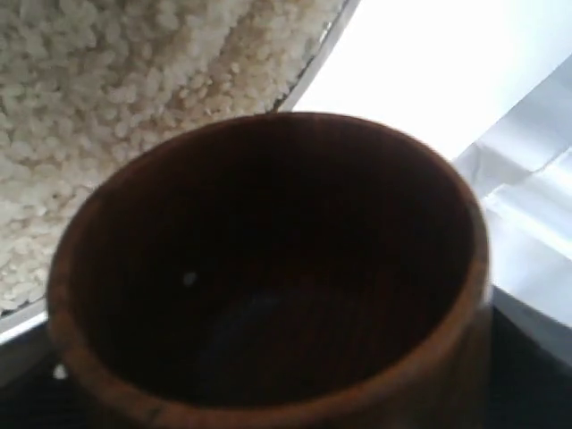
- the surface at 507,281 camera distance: 702mm
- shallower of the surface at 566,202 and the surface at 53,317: The surface at 53,317
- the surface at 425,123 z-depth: 374mm
